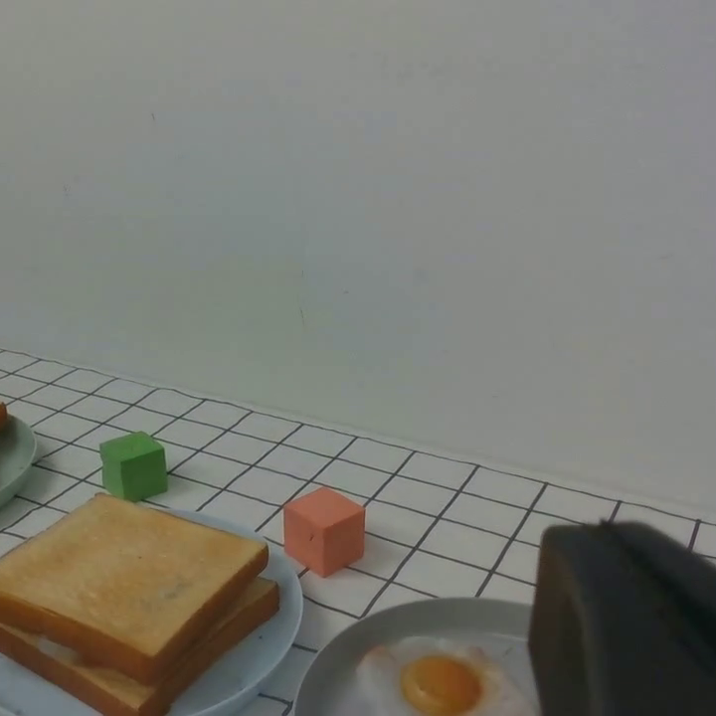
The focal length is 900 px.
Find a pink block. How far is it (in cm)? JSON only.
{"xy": [321, 515], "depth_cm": 53.6}
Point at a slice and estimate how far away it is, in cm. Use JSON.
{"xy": [122, 583], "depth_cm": 46.2}
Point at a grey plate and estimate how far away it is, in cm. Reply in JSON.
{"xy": [484, 623], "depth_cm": 47.9}
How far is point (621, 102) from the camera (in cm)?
53.5
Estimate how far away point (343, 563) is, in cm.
54.3
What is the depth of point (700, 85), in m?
0.511
